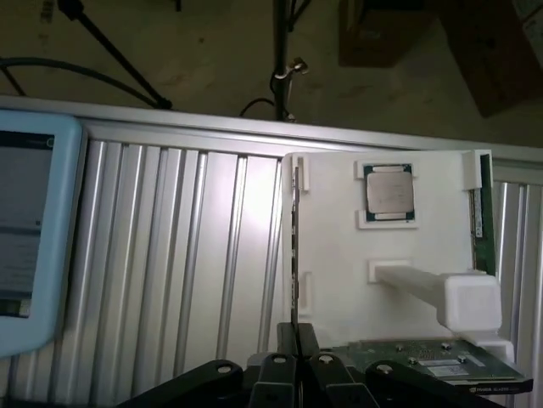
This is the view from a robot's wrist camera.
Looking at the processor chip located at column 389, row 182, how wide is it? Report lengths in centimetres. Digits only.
4.3
